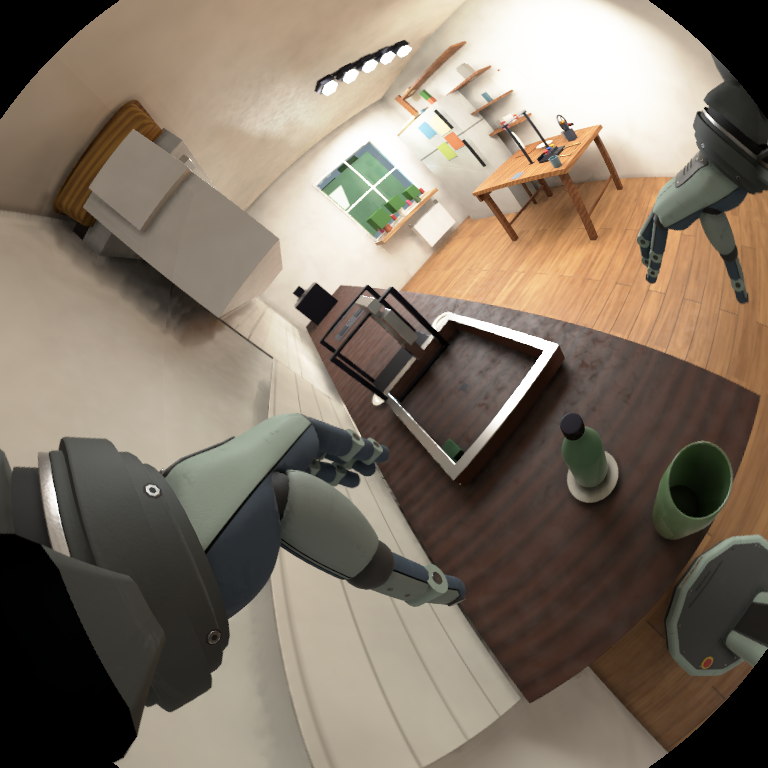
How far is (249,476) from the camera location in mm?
64

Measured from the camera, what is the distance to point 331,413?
1.106 meters

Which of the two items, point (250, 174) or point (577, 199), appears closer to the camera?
point (577, 199)

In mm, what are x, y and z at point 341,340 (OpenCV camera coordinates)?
(-309, -316, 2008)

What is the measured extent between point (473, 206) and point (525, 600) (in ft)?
15.533

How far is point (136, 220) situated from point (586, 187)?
415.2 centimetres

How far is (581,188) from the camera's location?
7.458 ft

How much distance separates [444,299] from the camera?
1247mm

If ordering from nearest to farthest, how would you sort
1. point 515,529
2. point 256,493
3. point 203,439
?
1. point 256,493
2. point 515,529
3. point 203,439

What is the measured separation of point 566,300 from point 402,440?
1.802m

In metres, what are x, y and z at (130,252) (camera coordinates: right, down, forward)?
(-1.286, -0.667, 0.897)

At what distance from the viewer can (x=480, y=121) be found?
2.321 metres

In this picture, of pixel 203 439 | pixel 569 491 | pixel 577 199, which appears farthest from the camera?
pixel 577 199

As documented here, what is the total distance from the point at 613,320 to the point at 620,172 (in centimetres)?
238.0

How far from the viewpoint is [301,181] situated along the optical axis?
3262mm

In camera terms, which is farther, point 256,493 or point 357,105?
point 357,105

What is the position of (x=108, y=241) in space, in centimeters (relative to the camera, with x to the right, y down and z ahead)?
(-117.2, -60.6, 66.5)

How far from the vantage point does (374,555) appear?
77 mm

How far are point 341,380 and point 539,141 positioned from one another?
3563mm

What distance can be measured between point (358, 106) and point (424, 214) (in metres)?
2.135

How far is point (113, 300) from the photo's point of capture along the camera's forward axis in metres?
0.592

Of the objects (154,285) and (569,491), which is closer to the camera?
(569,491)

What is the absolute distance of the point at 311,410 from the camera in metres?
0.958
